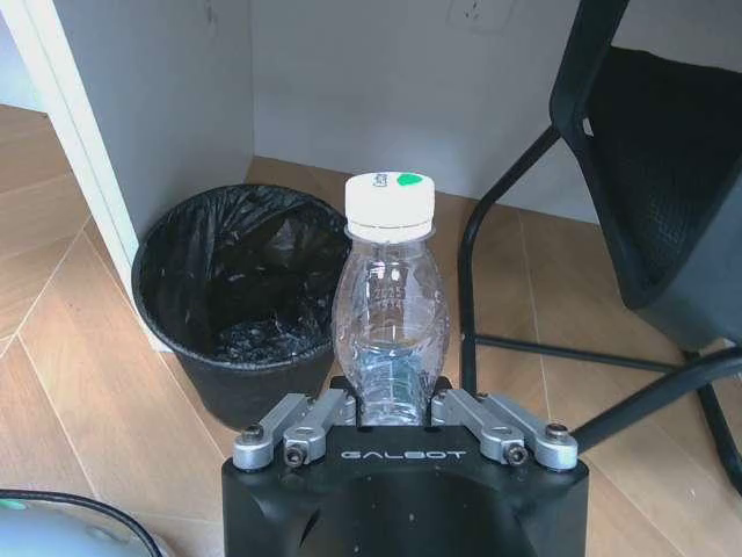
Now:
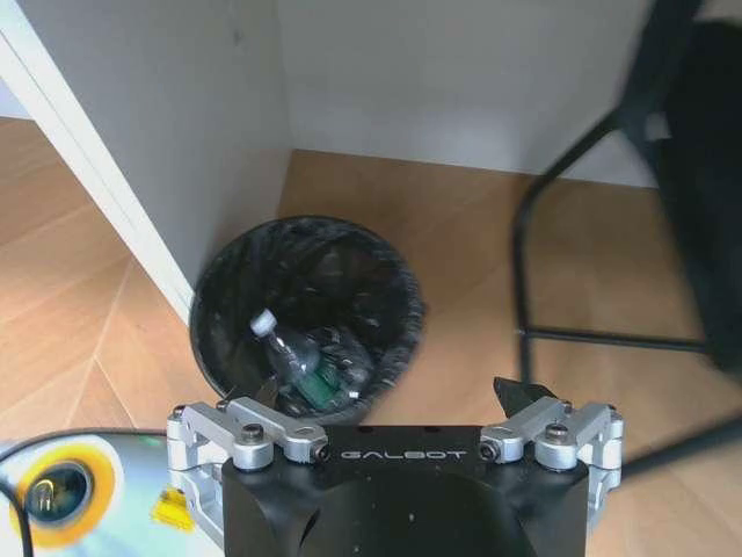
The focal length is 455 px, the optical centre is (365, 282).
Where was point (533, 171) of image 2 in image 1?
[480, 195]
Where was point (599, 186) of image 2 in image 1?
[540, 215]
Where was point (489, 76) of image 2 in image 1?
[445, 98]
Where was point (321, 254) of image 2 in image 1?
[275, 227]
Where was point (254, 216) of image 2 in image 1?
hidden
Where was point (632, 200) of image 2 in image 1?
[568, 230]
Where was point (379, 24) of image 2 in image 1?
[348, 38]
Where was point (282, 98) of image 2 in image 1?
[249, 99]
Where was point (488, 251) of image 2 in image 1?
[436, 262]
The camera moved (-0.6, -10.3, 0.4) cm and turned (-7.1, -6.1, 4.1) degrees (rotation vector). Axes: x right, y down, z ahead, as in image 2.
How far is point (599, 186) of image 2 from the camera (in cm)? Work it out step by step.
In image 1: (540, 215)
Lens distortion: small
Corrected for the turn = (540, 215) rotated by (7.1, 6.1, -4.1) degrees = (597, 136)
Shift in y = 136 − 186 = -50 px
Pixels from centre = 136 − 282 = -146 px
Depth = (focal length × move down − pixels from centre × move ahead) ÷ shift = (455 × (-10.3) − (-146) × 0.4) ÷ (-50) = (-4686.5 − (-58.4)) ÷ (-50) = -4628.1 ÷ (-50) = 92.6 cm
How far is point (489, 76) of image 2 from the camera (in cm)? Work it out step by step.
In image 1: (445, 98)
Lens distortion: small
Corrected for the turn = (445, 98) rotated by (7.1, 6.1, -4.1) degrees = (486, 15)
Shift in y = 15 − 76 = -61 px
Pixels from centre = 15 − 282 = -267 px
Depth = (focal length × move down − pixels from centre × move ahead) ÷ shift = (455 × (-10.3) − (-267) × 0.4) ÷ (-61) = (-4686.5 − (-106.8)) ÷ (-61) = -4579.7 ÷ (-61) = 75.1 cm
